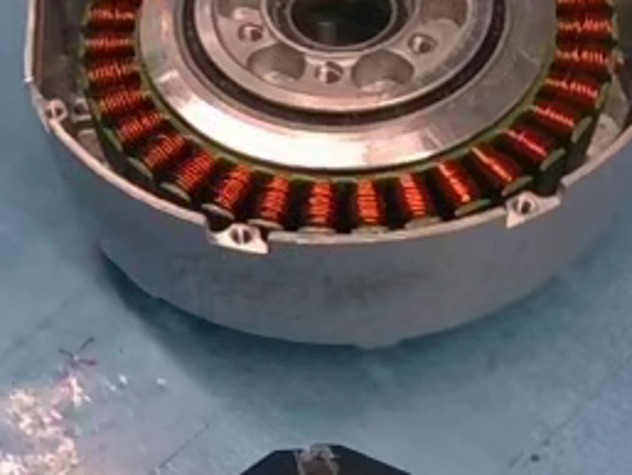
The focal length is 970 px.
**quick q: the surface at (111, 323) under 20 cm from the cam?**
yep

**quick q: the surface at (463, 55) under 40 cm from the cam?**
yep

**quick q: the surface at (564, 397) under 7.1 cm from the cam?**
nope

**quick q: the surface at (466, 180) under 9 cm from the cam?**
nope

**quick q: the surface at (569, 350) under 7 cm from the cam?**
nope

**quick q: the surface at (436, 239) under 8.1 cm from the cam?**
nope

